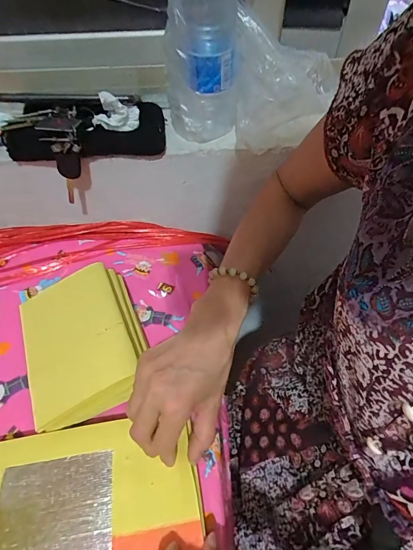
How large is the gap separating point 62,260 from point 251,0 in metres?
0.42

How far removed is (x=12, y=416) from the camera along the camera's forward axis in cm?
37.7

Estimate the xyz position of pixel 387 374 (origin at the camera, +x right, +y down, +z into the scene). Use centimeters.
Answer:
(12.1, 6.6, 22.8)

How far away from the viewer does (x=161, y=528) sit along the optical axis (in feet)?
0.97

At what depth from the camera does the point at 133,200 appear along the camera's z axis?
506 mm

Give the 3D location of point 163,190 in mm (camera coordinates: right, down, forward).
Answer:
(-63, -125, 492)

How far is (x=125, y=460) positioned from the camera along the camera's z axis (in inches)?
12.86

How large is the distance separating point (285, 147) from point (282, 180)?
0.09 meters

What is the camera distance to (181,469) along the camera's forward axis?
0.31 metres

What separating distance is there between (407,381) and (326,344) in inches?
3.70

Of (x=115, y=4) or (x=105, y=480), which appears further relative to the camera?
(x=115, y=4)

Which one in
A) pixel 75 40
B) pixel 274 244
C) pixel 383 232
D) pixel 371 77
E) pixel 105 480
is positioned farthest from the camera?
pixel 75 40

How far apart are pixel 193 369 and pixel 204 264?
0.744 feet

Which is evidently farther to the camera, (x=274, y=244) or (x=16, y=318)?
(x=16, y=318)

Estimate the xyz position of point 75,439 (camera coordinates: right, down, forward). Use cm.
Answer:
(-13.0, 16.3, 33.8)

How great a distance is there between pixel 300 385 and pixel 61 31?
1.763 feet

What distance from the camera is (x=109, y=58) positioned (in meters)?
0.45

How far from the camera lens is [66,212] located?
1.698 feet

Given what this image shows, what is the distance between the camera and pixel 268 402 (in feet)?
1.42

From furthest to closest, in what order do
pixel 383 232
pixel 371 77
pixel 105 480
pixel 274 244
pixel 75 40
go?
pixel 75 40
pixel 274 244
pixel 105 480
pixel 371 77
pixel 383 232

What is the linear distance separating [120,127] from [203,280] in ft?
0.76

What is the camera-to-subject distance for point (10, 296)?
47.4cm

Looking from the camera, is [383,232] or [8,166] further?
[8,166]
